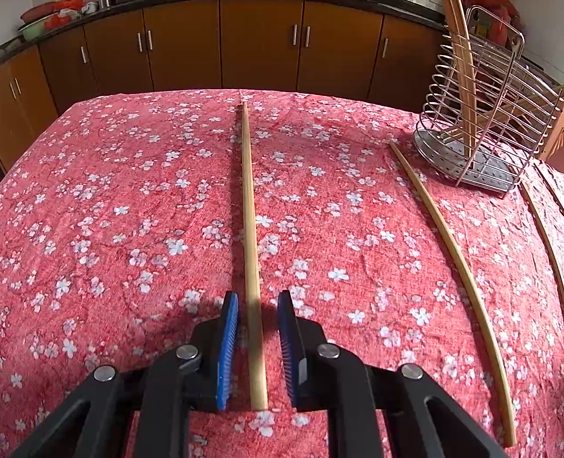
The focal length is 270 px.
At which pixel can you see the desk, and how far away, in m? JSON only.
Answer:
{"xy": [105, 232], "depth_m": 0.143}

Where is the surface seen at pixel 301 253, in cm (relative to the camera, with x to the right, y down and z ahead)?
(1.1, 1.3, 14.9)

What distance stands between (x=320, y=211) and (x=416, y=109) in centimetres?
147.0

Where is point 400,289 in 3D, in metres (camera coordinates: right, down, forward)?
(0.066, 0.033, 0.139)

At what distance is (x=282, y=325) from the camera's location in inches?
3.95

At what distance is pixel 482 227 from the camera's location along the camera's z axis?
181 mm

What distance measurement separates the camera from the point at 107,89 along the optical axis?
1.14m

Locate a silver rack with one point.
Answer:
[489, 121]

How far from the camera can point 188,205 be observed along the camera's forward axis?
0.17 meters

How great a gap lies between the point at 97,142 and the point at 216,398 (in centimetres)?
24.7

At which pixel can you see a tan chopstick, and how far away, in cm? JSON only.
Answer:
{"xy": [248, 210], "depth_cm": 16.2}

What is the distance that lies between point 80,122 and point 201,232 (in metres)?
0.23

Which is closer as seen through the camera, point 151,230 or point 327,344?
point 327,344

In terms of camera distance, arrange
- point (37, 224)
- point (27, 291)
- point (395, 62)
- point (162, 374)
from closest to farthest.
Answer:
point (162, 374), point (27, 291), point (37, 224), point (395, 62)

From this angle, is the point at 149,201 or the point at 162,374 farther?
the point at 149,201

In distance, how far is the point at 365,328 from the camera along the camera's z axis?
12.4 cm

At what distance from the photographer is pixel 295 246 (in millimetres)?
152

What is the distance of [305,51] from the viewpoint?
1073 millimetres

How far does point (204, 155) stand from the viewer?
0.20m

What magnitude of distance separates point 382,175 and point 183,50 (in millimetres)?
1282
